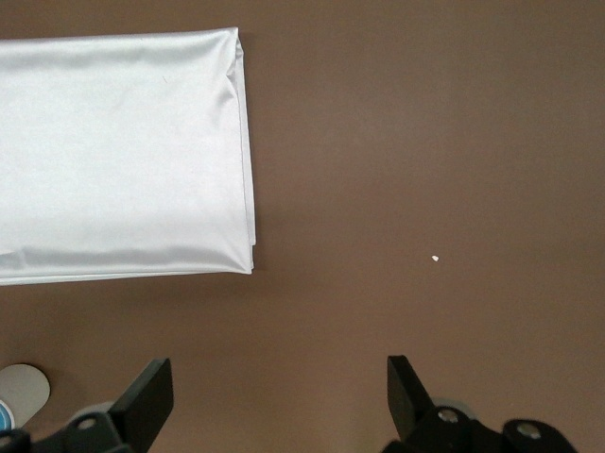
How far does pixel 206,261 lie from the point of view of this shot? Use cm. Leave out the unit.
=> 55
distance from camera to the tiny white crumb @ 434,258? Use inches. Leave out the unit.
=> 22
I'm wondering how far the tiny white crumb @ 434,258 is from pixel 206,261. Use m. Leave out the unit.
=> 0.35
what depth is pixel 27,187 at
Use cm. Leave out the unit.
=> 54
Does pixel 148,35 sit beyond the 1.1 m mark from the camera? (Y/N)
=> N
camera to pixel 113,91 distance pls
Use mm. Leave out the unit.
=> 518
